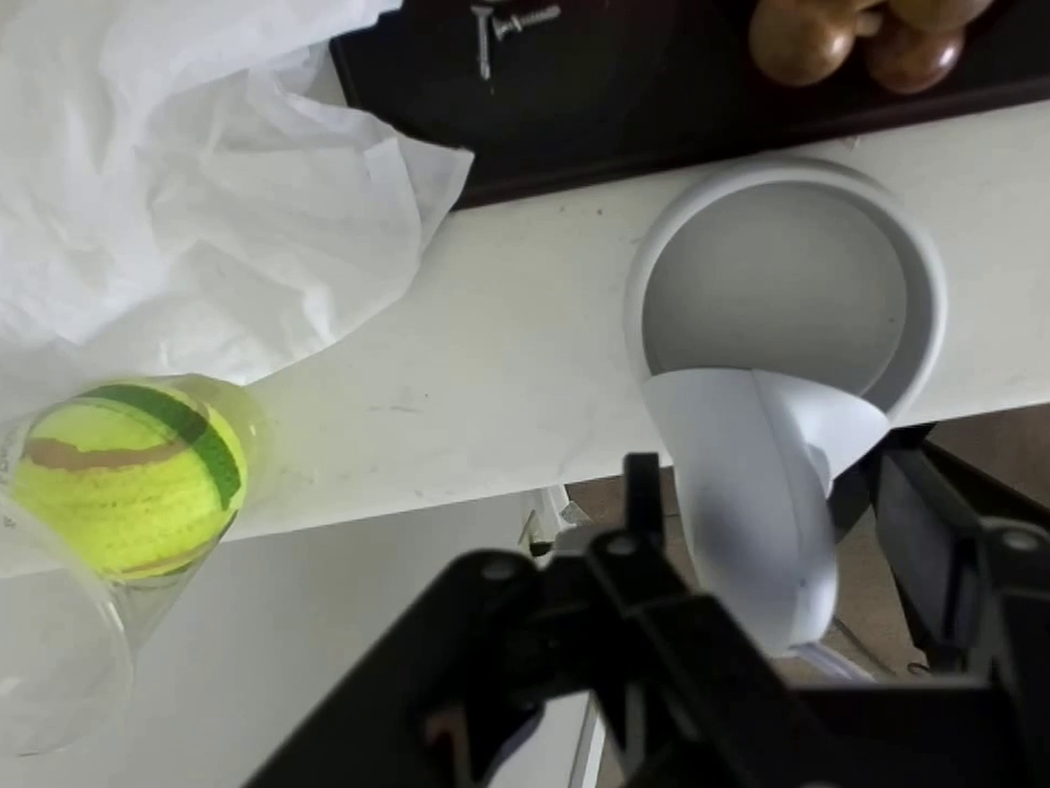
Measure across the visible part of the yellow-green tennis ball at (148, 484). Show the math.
Real size ≈ 5.9 cm
Edge pixels: (60, 405), (212, 541)
Apparent size = √((212 − 60)² + (541 − 405)²) = 204 px
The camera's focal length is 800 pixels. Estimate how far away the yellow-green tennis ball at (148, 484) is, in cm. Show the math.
Distance from the camera = focal length × real size / apparent size = 800 × 5.9 / 204 = 23.1 cm
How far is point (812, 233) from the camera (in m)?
0.236
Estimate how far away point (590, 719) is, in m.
1.516
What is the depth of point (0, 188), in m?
0.213
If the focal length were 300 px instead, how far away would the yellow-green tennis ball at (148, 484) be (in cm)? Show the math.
Distance from the camera = focal length × real size / apparent size = 300 × 5.9 / 204 = 8.7 cm
